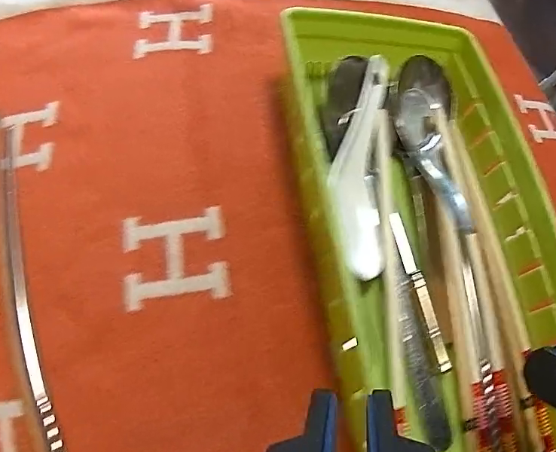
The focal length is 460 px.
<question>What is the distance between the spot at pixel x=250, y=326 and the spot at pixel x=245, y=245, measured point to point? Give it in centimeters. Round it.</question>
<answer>4 cm</answer>
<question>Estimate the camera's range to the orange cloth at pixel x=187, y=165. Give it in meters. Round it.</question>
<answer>0.23 m</answer>
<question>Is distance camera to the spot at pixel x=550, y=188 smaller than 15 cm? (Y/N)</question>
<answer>N</answer>
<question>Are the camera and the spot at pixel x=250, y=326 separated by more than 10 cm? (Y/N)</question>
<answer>Y</answer>
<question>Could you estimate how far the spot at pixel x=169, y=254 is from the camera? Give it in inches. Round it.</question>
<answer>8 in</answer>
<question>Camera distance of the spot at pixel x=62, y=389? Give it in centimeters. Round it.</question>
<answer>17 cm</answer>
